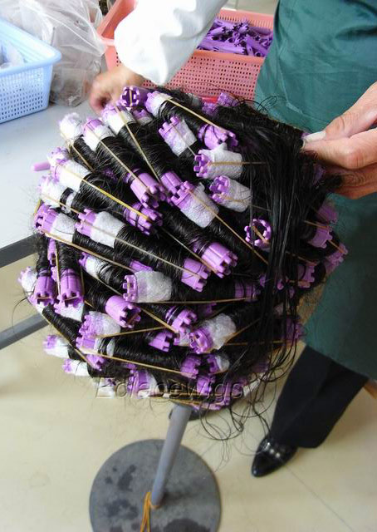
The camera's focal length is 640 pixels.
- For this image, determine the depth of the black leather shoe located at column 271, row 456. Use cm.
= 200.4
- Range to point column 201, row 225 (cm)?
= 109.3
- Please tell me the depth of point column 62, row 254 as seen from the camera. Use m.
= 1.133
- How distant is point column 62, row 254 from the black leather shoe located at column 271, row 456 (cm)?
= 117.3
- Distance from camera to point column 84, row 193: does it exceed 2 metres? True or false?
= false
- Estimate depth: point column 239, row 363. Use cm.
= 117.0
